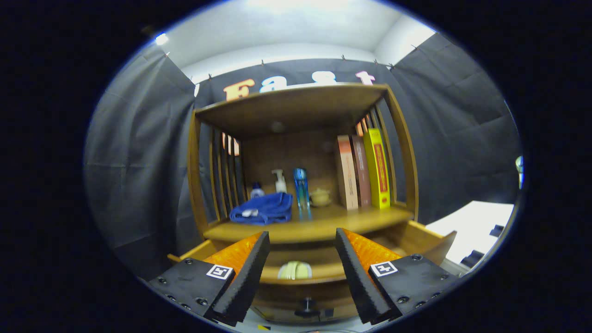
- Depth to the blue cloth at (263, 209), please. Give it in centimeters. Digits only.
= 43.7
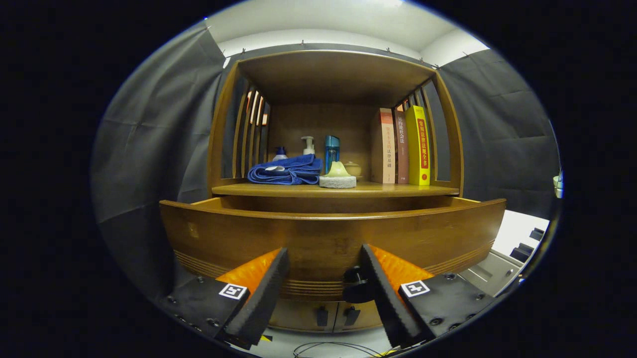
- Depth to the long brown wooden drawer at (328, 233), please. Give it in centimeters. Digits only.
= 14.4
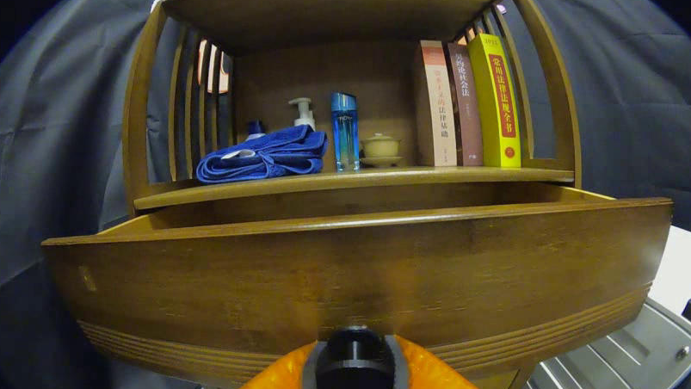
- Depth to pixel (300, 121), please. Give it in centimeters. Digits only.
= 60.6
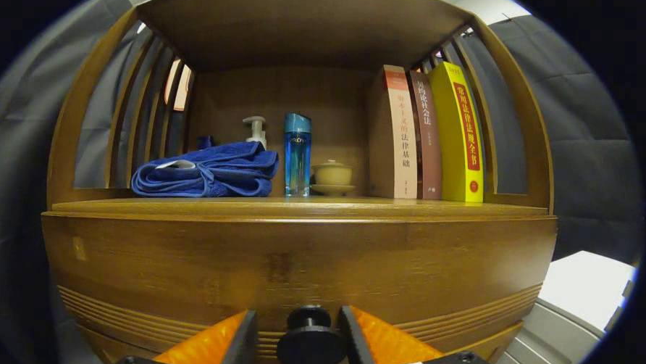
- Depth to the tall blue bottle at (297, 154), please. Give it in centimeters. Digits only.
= 47.5
